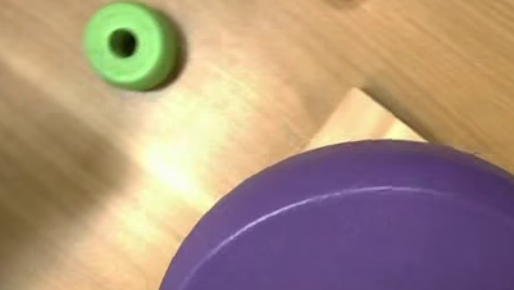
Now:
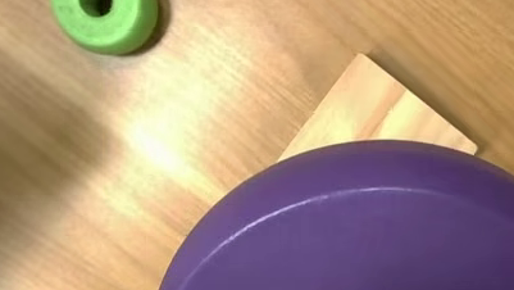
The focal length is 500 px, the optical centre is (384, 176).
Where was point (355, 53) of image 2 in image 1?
[350, 87]
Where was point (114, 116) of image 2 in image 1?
[134, 144]
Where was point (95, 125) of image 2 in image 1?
[117, 153]
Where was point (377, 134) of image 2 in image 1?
hidden
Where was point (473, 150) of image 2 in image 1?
hidden
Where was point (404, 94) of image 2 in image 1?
[394, 122]
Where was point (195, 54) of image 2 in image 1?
[209, 89]
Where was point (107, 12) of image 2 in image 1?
[131, 53]
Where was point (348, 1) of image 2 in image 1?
[344, 42]
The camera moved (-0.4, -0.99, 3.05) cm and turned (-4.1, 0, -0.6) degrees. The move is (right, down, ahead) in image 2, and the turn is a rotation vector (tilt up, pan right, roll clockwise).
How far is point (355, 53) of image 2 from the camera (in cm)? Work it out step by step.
Same point in image 1: (350, 87)
Lens distortion: small
With the camera's turn undone = (350, 87) rotated by (4.1, 0, 0.6) degrees = (351, 49)
Parallax in x = 351 - 355 = -4 px, too small to triangulate
Estimated depth ≈ 28.2 cm
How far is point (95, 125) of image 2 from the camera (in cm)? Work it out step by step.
Same point in image 1: (117, 153)
Lens distortion: small
With the camera's turn undone = (117, 153) rotated by (4.1, 0, 0.6) degrees = (116, 114)
Parallax in x = 116 - 95 = 21 px
Pixels from centre = 116 - 384 = -268 px
Depth = (focal length × move right - pixels from centre × move ahead) / parallax = (500 × (-0.4) - (-268) × 3.05) / 21 = (-200 - (-817.4)) / 21 = 617.4 / 21 = 29.4 cm
